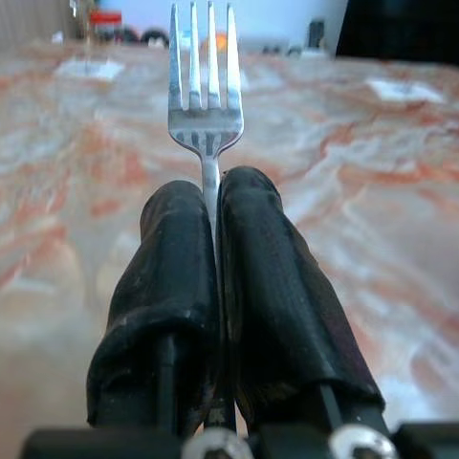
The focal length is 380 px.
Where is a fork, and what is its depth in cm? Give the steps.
Location: (205, 131)
Edges: (168, 120), (243, 120)
Size in the image = 243 - 168 = 75 px
Real size: about 2.3 cm
Distance from the camera = focal length * real size / size in the image = 380 * 2.3 / 75 = 11.7 cm
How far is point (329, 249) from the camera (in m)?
0.280
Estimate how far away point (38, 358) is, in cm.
19.7
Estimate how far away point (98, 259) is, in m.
0.261
